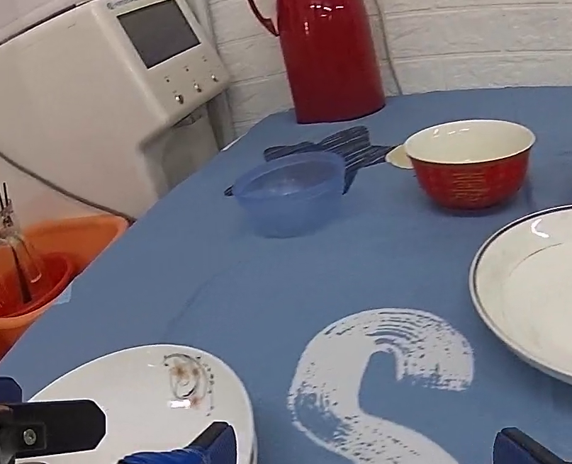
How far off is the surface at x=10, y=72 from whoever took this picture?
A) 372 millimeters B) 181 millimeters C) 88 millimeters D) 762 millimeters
D)
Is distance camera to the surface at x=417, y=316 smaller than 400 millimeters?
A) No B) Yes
B)
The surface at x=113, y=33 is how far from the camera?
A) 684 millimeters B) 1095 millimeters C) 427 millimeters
A)
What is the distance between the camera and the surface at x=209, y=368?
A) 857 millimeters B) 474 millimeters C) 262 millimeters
C)
